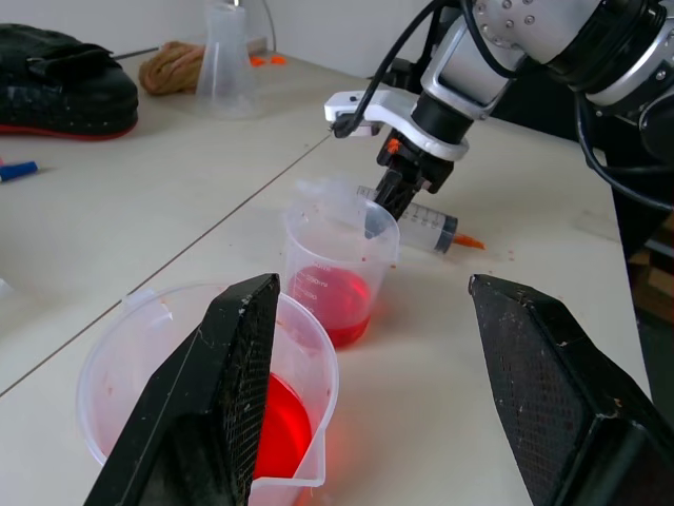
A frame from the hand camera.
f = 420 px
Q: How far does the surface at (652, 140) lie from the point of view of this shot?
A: About 10.7 inches from the camera.
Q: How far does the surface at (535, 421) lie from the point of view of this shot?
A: About 2.8 inches from the camera.
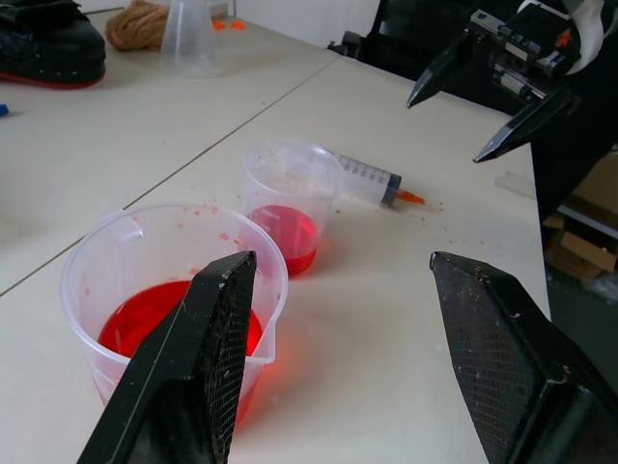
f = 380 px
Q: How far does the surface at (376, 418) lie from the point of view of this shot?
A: About 9.6 inches from the camera.
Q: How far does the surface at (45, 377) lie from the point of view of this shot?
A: About 8.7 inches from the camera.
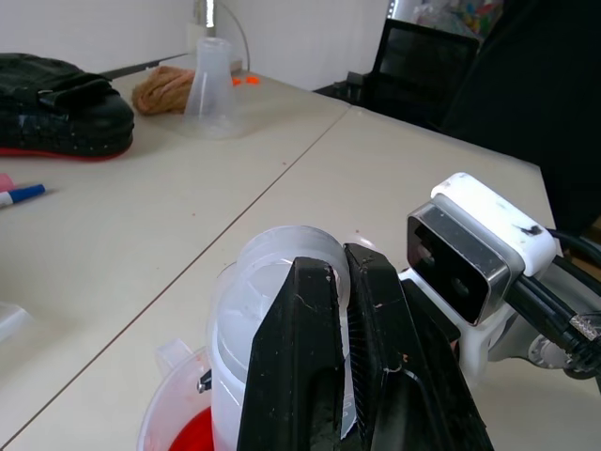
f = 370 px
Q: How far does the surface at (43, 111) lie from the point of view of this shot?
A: About 16.3 inches from the camera.
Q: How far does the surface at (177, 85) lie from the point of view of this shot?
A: About 22.5 inches from the camera.
